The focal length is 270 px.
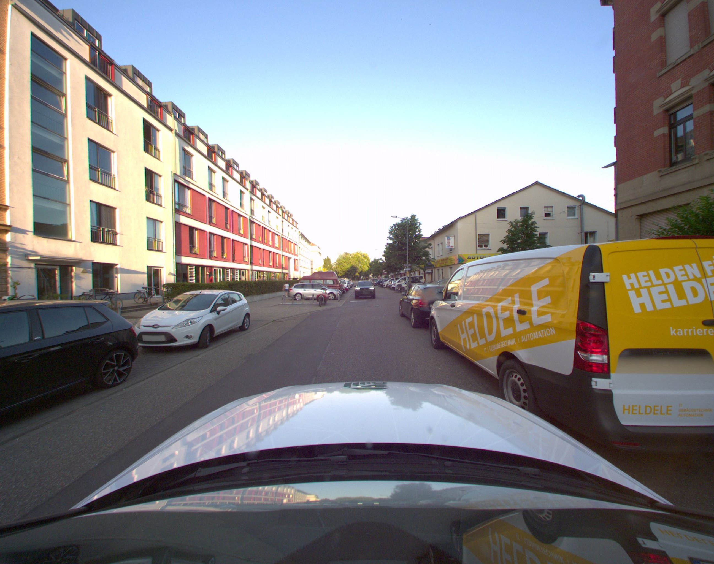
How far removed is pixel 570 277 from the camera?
221cm

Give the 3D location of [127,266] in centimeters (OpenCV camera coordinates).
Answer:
(-1551, -90, 1769)

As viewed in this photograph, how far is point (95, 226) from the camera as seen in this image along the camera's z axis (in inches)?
619

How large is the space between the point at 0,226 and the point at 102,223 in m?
4.98

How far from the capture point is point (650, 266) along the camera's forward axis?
2.10 m

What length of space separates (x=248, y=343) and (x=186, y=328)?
1.51 meters

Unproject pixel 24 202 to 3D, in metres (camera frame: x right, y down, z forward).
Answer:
(-15.58, -3.55, 12.32)

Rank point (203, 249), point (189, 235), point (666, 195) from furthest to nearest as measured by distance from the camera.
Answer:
point (203, 249) > point (189, 235) > point (666, 195)

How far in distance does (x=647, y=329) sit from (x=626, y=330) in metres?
0.13

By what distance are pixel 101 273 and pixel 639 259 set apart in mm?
22672

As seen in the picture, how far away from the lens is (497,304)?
10.6ft

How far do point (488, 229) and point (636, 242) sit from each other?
30.6 metres

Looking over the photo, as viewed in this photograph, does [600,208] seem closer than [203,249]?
No

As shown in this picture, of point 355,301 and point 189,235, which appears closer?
point 355,301

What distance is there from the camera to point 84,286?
14.9m

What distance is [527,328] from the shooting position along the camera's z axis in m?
2.63

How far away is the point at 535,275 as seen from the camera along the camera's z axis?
2.65 metres

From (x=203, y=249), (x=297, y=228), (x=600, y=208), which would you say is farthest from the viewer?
(x=297, y=228)

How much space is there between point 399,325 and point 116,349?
7.08 meters

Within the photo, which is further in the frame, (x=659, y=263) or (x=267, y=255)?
(x=267, y=255)

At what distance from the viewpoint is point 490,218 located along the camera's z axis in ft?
97.7

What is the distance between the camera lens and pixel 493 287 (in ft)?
11.3

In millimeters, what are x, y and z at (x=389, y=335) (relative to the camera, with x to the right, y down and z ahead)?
(763, 1522, 7444)
